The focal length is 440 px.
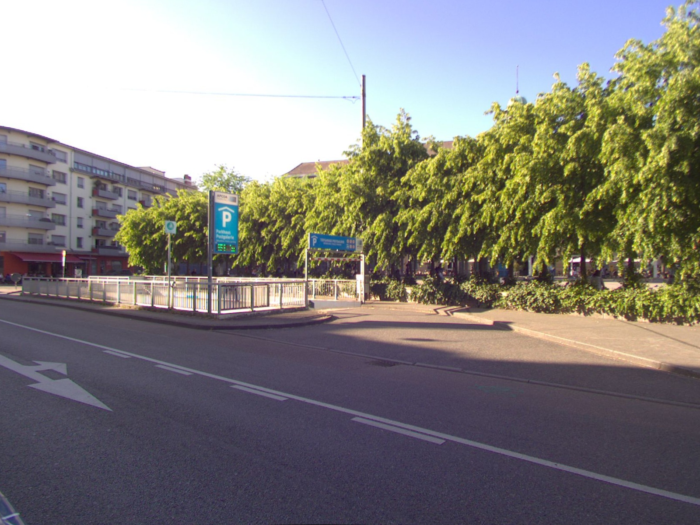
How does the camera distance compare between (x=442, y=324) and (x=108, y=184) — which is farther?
(x=108, y=184)

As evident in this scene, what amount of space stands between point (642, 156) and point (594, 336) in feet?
15.2

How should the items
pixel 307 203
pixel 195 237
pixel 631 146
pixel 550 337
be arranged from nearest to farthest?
pixel 550 337 < pixel 631 146 < pixel 307 203 < pixel 195 237

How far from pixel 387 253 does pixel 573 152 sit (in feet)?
29.6

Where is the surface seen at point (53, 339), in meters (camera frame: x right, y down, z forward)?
(-6.61, 1.67, 9.32)

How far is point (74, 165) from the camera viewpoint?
5867 centimetres

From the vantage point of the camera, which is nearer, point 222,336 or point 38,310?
point 222,336

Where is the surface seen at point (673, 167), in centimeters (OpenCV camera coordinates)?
(786, -226, 1119)

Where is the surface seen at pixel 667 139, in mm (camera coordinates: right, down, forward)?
(7520, -2845, 10894)

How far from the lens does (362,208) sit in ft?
65.3

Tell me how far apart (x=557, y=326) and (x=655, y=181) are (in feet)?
13.6

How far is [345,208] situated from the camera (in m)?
22.2

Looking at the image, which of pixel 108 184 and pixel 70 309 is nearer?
pixel 70 309

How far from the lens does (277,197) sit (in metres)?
27.6

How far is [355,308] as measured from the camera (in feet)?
64.3

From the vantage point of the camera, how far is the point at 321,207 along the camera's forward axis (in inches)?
864

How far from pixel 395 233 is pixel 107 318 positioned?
39.4 ft

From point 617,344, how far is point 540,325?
2.86 m

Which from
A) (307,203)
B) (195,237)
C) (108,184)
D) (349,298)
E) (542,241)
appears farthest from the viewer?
(108,184)

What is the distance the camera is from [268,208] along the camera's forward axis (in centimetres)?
2704

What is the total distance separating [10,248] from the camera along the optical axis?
49099 millimetres

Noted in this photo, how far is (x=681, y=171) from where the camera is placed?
36.2 feet

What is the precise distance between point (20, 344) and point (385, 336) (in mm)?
7974
